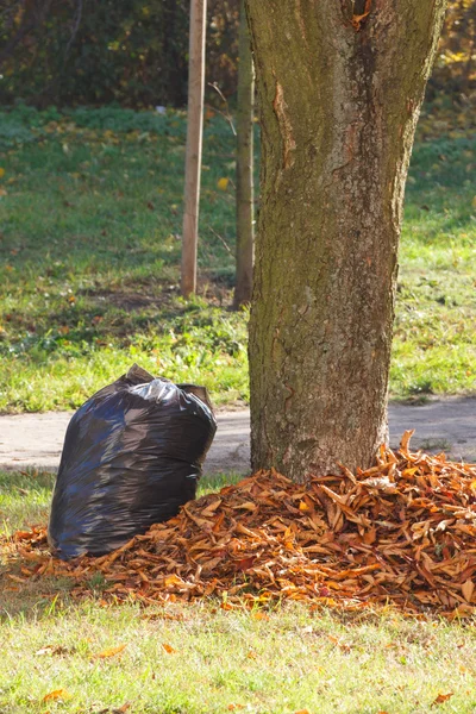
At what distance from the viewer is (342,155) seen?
8750 mm

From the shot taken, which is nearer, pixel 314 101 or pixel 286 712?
pixel 286 712

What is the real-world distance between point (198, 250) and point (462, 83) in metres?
14.9

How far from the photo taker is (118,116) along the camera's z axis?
33.4 metres

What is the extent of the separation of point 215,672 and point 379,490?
2605mm

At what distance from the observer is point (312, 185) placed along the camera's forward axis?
8844 mm

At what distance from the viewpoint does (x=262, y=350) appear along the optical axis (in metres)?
9.33

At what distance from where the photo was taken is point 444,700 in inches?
240

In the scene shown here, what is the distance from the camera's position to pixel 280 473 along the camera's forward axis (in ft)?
30.5

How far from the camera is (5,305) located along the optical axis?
64.8ft

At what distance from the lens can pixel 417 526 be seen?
8617 millimetres

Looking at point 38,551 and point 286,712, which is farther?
point 38,551

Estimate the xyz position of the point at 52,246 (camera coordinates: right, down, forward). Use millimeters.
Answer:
(-2068, -1230, 23156)

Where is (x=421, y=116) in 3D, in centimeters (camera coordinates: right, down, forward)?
(315, -413, 3553)

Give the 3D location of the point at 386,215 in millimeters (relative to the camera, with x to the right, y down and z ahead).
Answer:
(640, -609, 8945)

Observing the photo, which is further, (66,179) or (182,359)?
(66,179)

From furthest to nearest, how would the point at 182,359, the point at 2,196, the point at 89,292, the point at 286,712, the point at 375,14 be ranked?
the point at 2,196 > the point at 89,292 > the point at 182,359 > the point at 375,14 > the point at 286,712

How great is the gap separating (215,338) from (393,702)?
41.4 ft

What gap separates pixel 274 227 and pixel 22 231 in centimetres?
1502

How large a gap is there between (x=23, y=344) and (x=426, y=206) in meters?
9.66

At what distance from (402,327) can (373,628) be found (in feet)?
39.4

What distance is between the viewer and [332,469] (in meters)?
9.16

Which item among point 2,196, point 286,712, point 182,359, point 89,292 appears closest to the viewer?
point 286,712
